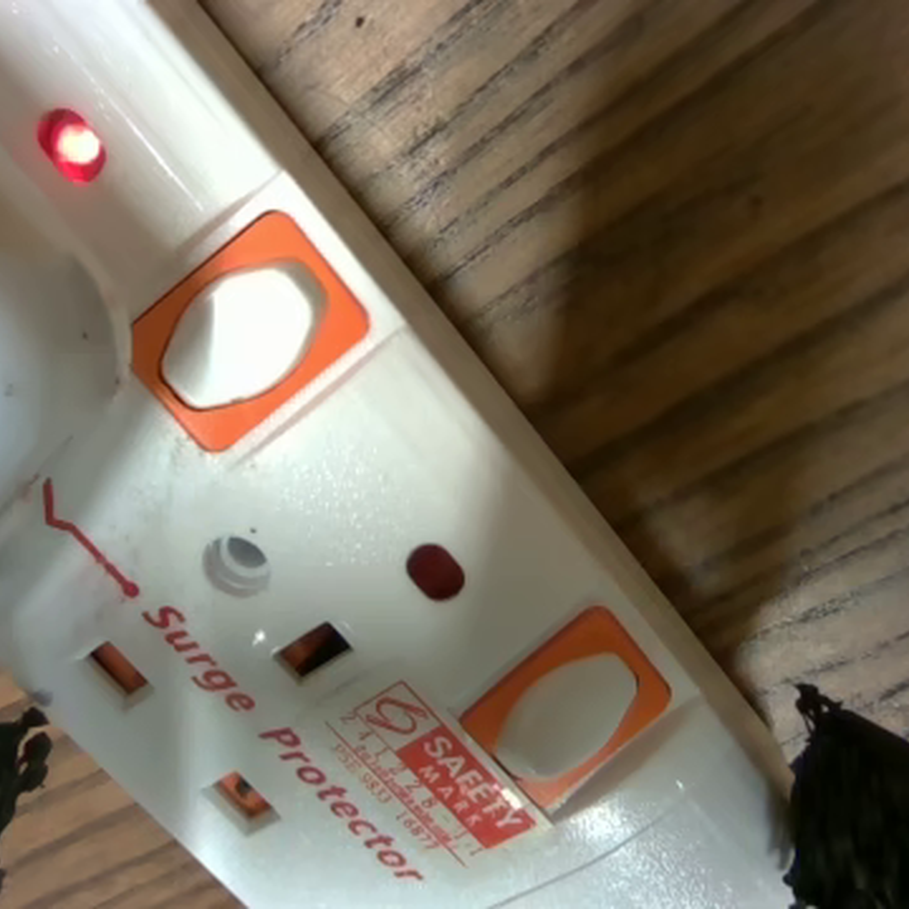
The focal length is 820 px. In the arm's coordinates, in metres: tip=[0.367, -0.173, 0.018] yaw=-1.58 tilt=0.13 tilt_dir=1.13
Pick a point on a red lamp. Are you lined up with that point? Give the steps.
Red lamp: at (69, 142)
Where the gripper would land: (408, 751)
Error right in the image: about -0.033 m
Error up in the image: about 0.066 m
Image right, in the arm's axes = (cos(yaw), sin(yaw)) = (cos(-1.58), sin(-1.58)) = (-0.009, -1.000)
Image up, in the arm's axes = (-sin(yaw), cos(yaw)) = (1.000, -0.009)
Move = error right * image right + error up * image up = -0.033 * (-0.009, -1.000) + 0.066 * (1.000, -0.009) = (0.066, 0.032) m
New position = tip + move = (0.367, -0.173) + (0.066, 0.032) = (0.433, -0.141) m
Distance to move = sqrt(0.066^2 + 0.032^2) = 0.073 m
Lined up (within 0.02 m)? 0.073 >= 0.02, so no
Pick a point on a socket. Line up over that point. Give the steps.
Socket: at (369, 541)
Where the gripper would land: (408, 751)
Error right in the image: about -0.004 m
Error up in the image: about 0.027 m
Image right, in the arm's axes = (cos(yaw), sin(yaw)) = (cos(-1.58), sin(-1.58)) = (-0.009, -1.000)
Image up, in the arm's axes = (-sin(yaw), cos(yaw)) = (1.000, -0.009)
Move = error right * image right + error up * image up = -0.004 * (-0.009, -1.000) + 0.027 * (1.000, -0.009) = (0.027, 0.004) m
New position = tip + move = (0.367, -0.173) + (0.027, 0.004) = (0.394, -0.169) m
Distance to move = sqrt(0.027^2 + 0.004^2) = 0.027 m
Already lined up (within 0.02 m)? 0.027 >= 0.02, so no
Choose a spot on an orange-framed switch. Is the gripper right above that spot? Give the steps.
Orange-framed switch: at (246, 332)
Where the gripper would land: (408, 751)
Error right in the image: about -0.016 m
Error up in the image: about 0.048 m
Image right, in the arm's axes = (cos(yaw), sin(yaw)) = (cos(-1.58), sin(-1.58)) = (-0.009, -1.000)
Image up, in the arm's axes = (-sin(yaw), cos(yaw)) = (1.000, -0.009)
Move = error right * image right + error up * image up = -0.016 * (-0.009, -1.000) + 0.048 * (1.000, -0.009) = (0.048, 0.016) m
New position = tip + move = (0.367, -0.173) + (0.048, 0.016) = (0.415, -0.157) m
Distance to move = sqrt(0.048^2 + 0.016^2) = 0.051 m
Lined up (within 0.02 m)? 0.051 >= 0.02, so no
